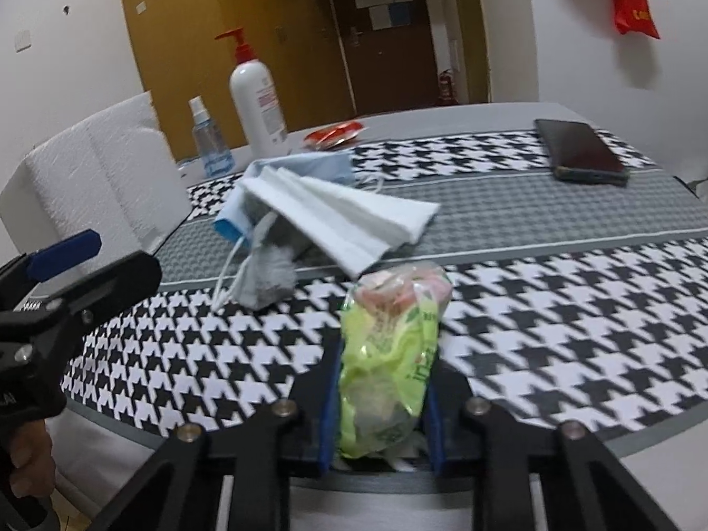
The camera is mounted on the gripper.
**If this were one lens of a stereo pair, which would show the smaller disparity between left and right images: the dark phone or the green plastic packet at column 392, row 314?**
the dark phone

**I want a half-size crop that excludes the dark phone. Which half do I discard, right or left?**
right

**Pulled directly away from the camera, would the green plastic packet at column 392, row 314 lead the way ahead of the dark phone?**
no

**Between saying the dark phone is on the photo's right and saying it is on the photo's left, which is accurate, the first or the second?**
the first

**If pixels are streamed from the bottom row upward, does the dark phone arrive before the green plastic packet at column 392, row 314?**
no

